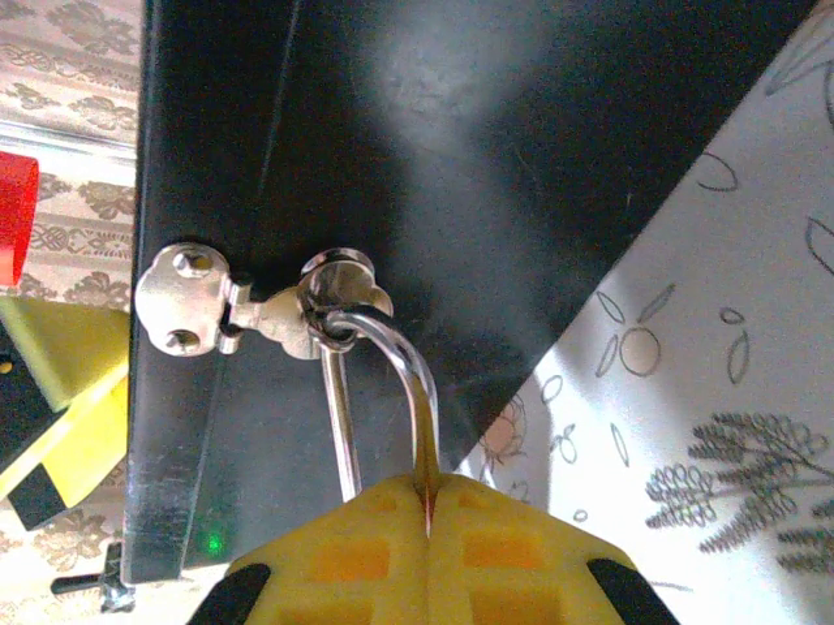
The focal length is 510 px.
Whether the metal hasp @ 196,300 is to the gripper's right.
no
